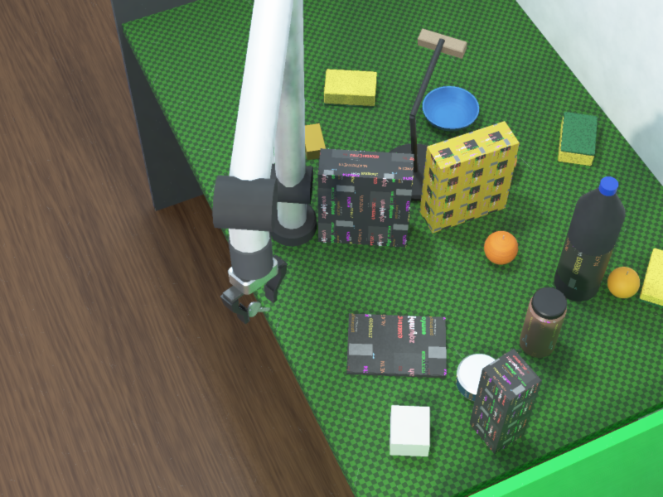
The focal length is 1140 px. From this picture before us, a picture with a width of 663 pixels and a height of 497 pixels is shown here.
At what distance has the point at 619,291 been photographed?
84.79 inches

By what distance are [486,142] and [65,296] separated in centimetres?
137.4

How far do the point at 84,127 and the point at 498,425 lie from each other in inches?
73.89

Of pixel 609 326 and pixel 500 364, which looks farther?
pixel 609 326

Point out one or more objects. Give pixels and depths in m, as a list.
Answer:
- jar (543, 322): 2.006 m
- bowl (450, 108): 2.457 m

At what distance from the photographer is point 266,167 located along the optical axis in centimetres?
155.6

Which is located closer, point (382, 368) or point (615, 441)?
point (615, 441)

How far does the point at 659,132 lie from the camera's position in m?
2.29

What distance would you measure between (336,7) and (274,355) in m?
0.90

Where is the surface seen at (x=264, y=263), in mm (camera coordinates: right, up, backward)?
(-95, -22, -1614)

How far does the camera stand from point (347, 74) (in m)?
2.46

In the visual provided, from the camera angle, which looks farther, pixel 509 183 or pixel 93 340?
pixel 93 340

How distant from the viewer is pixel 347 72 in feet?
8.09

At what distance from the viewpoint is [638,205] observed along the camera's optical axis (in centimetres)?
231.5

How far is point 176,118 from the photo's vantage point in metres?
2.44

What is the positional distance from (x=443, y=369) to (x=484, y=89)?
715 mm

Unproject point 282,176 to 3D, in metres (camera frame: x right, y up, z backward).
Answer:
(-0.091, 0.134, -2.108)

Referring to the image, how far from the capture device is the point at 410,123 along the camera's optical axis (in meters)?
2.15
